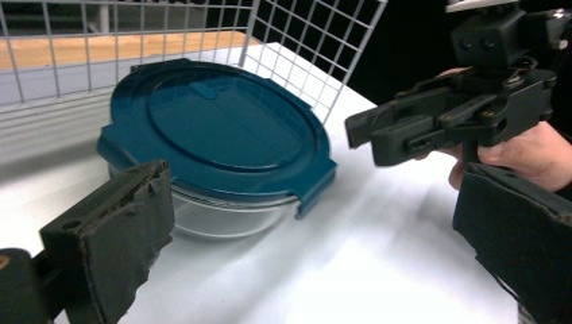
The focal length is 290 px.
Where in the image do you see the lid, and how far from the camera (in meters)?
[216, 127], 0.194 metres
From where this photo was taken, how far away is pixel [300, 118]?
0.237 metres
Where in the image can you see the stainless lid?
no stainless lid visible
